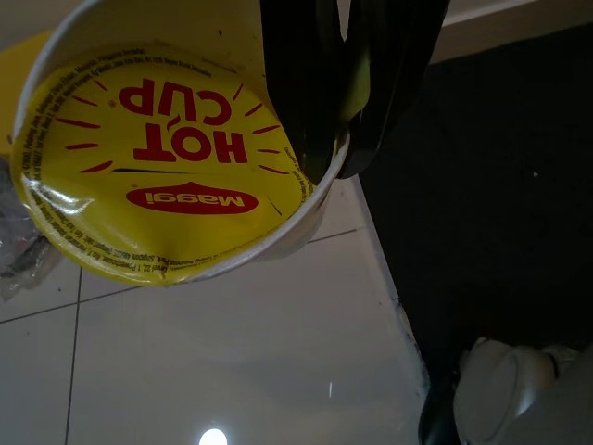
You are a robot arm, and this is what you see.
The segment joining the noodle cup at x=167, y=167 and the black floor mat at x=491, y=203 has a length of sixty-one centimetres.
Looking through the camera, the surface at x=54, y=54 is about ten centimetres away.
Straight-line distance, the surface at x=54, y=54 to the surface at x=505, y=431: thirty-five centimetres.
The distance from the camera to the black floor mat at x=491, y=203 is sixty-one centimetres.
